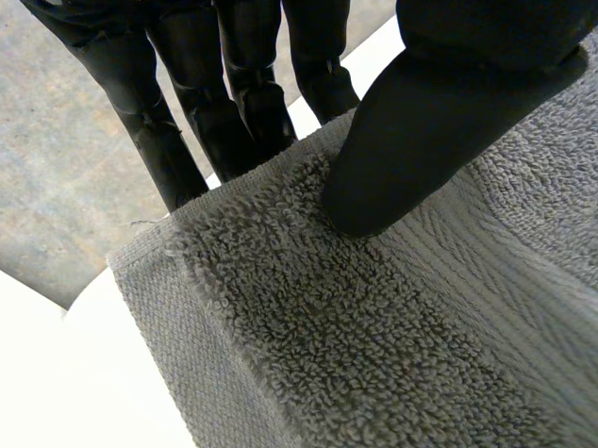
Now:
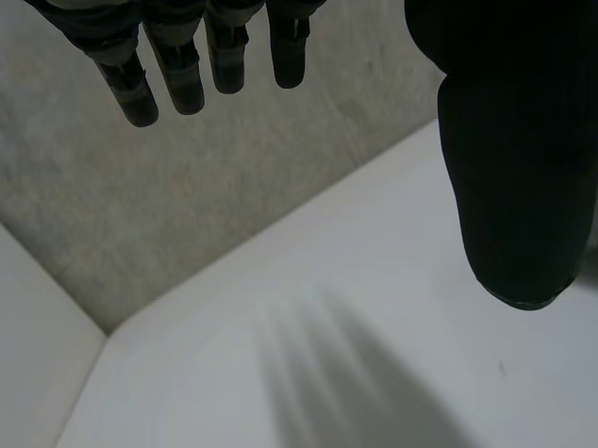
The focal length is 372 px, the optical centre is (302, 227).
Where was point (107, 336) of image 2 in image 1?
[66, 310]
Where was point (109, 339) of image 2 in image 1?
[69, 311]
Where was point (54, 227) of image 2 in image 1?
out of view
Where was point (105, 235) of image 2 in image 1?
[31, 193]
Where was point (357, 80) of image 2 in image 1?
out of view
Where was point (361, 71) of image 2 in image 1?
out of view
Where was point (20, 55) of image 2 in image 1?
out of view
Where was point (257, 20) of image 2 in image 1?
out of view
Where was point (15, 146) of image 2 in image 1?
out of view
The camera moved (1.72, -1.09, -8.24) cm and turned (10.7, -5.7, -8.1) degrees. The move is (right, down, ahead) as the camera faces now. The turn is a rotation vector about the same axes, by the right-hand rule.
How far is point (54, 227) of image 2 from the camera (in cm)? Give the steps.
Same point in image 1: out of view, so can't triangulate
Depth by eye ≈ 61.1 cm
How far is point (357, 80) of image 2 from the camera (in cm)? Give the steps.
Same point in image 1: out of view, so can't triangulate
Depth by eye ≈ 67.7 cm
